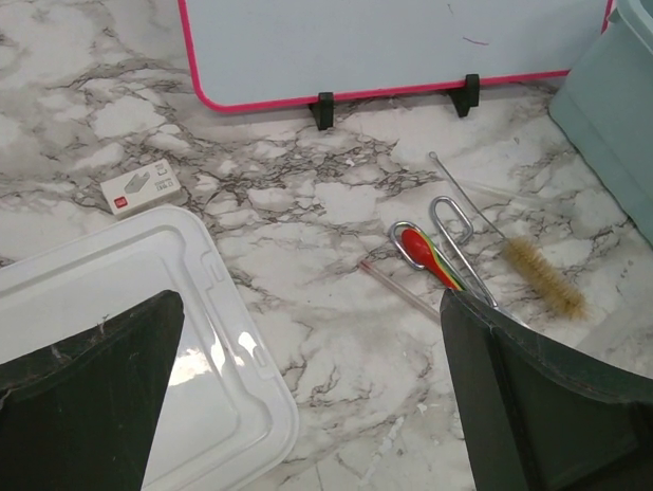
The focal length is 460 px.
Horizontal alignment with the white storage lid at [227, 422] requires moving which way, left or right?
left
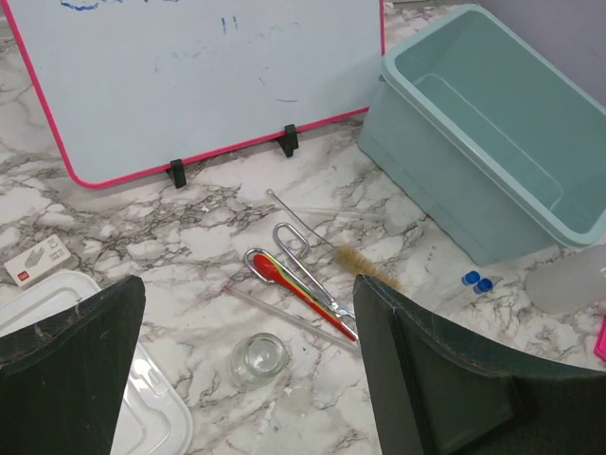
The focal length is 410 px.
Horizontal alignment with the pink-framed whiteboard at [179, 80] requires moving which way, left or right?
left
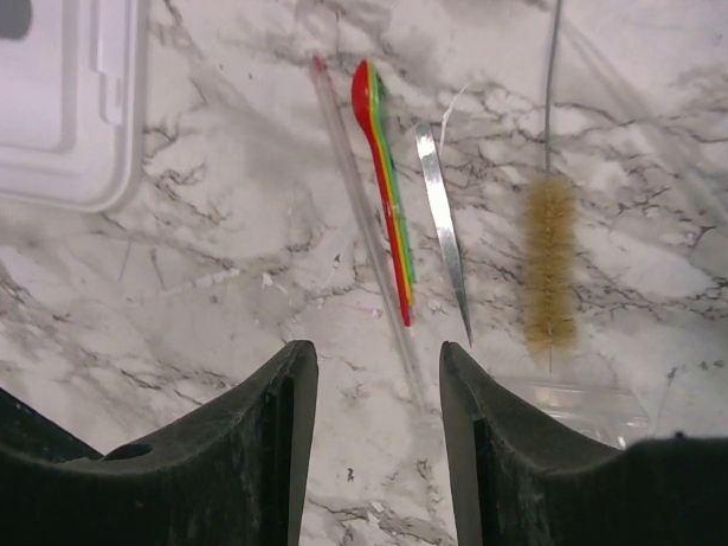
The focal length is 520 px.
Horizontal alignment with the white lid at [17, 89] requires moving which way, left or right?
left
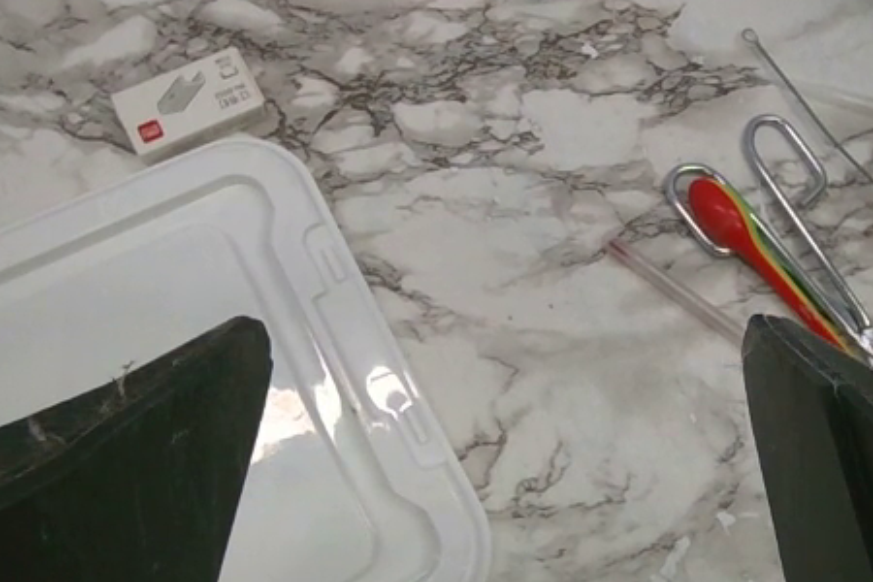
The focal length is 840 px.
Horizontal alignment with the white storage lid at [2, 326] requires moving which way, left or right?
left
